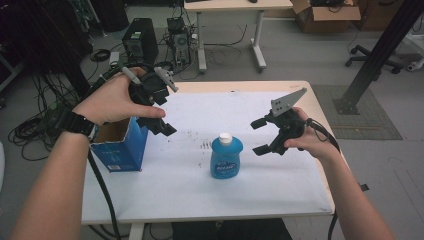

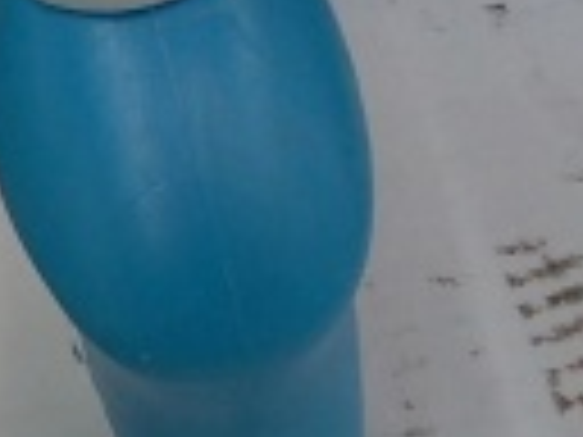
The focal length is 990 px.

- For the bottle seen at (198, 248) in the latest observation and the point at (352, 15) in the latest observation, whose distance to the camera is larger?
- the point at (352, 15) in the latest observation
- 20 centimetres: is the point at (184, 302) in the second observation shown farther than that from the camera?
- no
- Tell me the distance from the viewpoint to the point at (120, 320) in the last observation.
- 12.4 centimetres
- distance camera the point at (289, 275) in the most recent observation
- 12.6 centimetres
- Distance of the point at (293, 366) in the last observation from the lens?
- 13.8 centimetres
